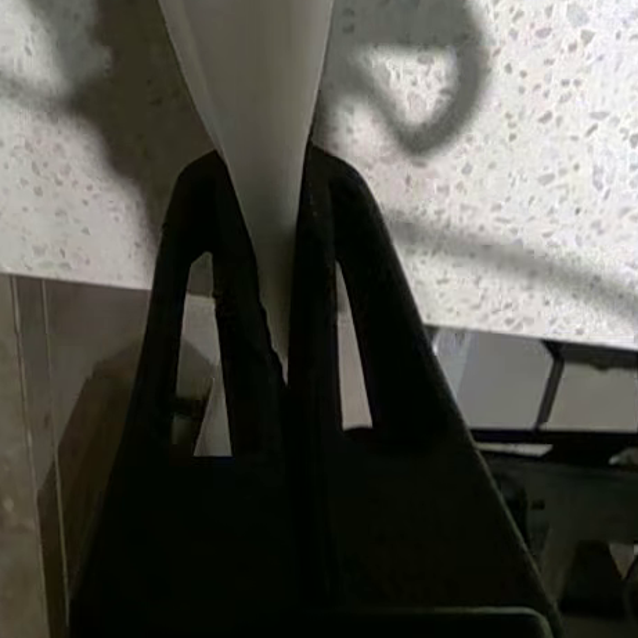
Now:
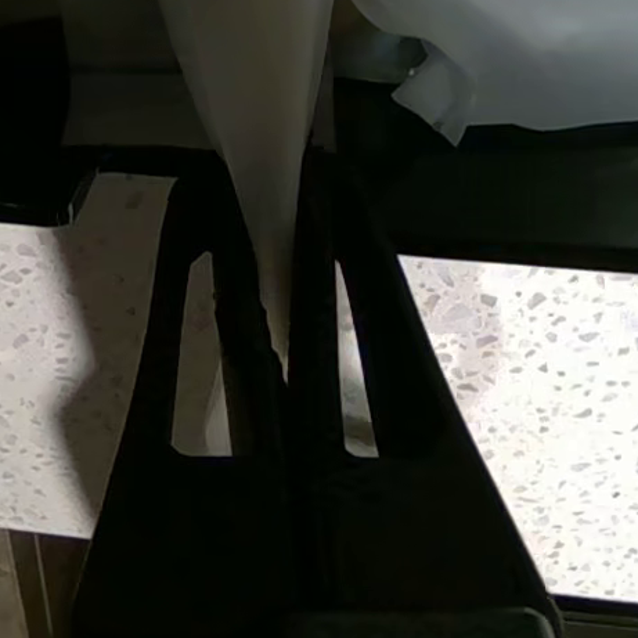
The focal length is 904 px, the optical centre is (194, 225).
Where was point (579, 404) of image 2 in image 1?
[540, 107]
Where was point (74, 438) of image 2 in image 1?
[120, 166]
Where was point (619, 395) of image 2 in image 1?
[572, 95]
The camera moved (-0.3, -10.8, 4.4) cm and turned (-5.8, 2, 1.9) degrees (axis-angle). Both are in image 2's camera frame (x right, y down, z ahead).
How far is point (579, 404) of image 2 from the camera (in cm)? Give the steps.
Same point in image 1: (540, 107)
Lens distortion: small
With the camera's turn undone = (540, 107) rotated by (5.8, -2, -1.9) degrees = (505, 3)
Shift in y = 3 - 404 = -401 px
Pixels from centre = 3 - 225 = -222 px
Depth = (focal length * move down - pixels from centre * move ahead) / shift = (904 * (-10.8) - (-222) * 4.4) / (-401) = (-9763.2 - (-976.8)) / (-401) = -8786.4 / (-401) = 21.9 cm
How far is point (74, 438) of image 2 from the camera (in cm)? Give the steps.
Same point in image 1: (120, 166)
Lens distortion: small
With the camera's turn undone = (120, 166) rotated by (5.8, -2, -1.9) degrees = (84, 76)
Shift in y = 76 - 438 = -362 px
Pixels from centre = 76 - 225 = -149 px
Depth = (focal length * move down - pixels from centre * move ahead) / shift = (904 * (-10.8) - (-149) * 4.4) / (-362) = (-9763.2 - (-655.6)) / (-362) = -9107.6 / (-362) = 25.2 cm
